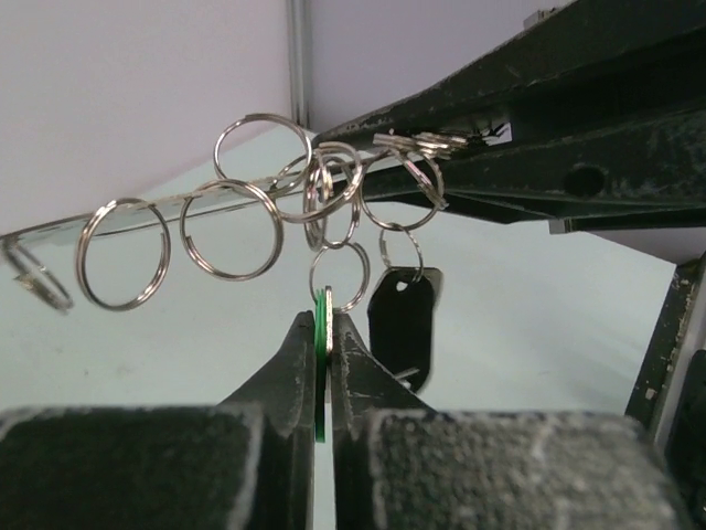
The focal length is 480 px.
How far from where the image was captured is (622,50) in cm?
11.0

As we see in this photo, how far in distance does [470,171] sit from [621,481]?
0.111 metres

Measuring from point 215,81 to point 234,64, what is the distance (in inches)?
1.87

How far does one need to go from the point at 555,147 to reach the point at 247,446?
0.376 feet

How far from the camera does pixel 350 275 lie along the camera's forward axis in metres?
0.606

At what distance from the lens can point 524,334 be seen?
0.542 m

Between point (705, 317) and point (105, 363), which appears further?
point (705, 317)

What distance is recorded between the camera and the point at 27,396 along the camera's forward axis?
0.451 metres

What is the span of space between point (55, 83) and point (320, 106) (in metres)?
0.491

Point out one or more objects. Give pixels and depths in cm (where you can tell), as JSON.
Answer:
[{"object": "black tag", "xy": [402, 325]}, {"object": "green tag", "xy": [319, 343], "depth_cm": 11.4}]

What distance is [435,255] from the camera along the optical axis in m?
0.640

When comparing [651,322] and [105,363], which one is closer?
[105,363]

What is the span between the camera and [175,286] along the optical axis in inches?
22.71

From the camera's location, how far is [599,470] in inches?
1.27

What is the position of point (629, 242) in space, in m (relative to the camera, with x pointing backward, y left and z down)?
(-0.711, -0.405, -0.033)

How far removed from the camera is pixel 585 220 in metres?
0.159

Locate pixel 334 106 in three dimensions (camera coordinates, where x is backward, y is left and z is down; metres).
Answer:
(-0.925, 0.036, -0.309)

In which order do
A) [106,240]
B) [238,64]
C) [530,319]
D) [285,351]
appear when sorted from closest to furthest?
[285,351], [530,319], [106,240], [238,64]
